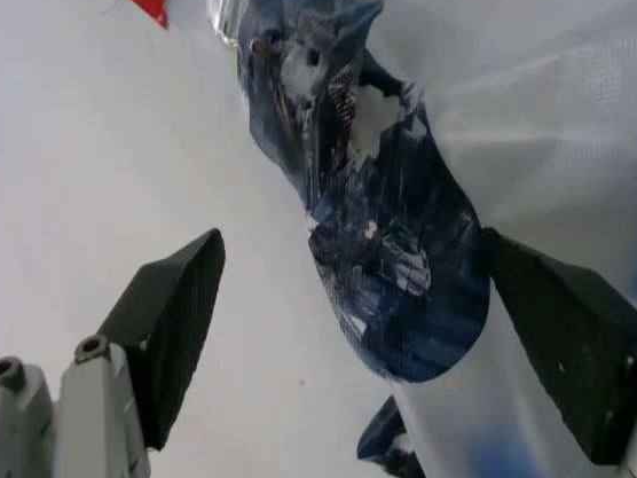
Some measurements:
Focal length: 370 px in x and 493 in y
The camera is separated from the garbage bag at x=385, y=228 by 12 centimetres.
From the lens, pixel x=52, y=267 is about 32 centimetres away.
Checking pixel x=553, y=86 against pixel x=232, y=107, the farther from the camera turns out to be pixel x=232, y=107.
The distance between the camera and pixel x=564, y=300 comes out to 10 centimetres.
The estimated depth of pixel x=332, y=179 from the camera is 13 centimetres.
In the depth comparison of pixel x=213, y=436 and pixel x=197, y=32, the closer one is pixel x=197, y=32.
